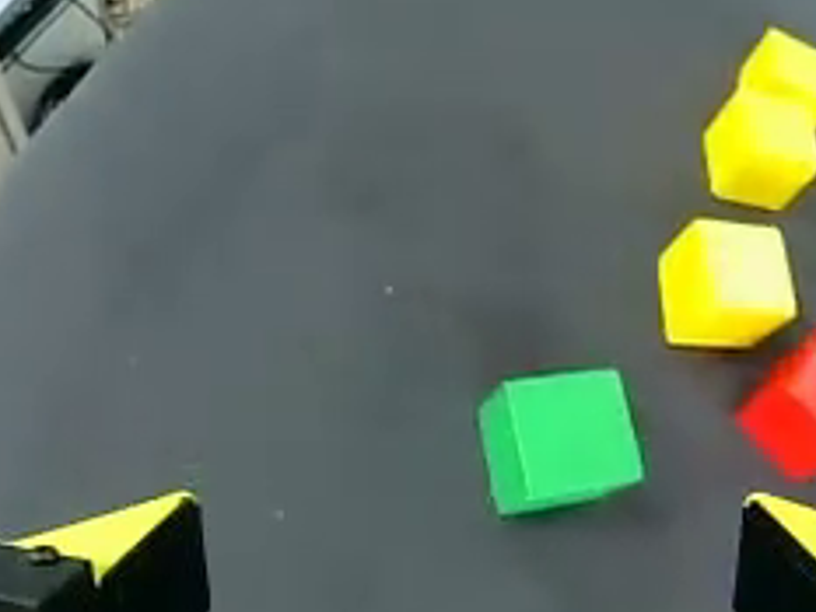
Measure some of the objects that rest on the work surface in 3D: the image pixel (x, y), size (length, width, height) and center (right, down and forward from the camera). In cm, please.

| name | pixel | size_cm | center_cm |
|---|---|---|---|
| yellow cube | [719, 285] | [3.2, 3.1, 3.0] | [9.5, -0.3, 21.3] |

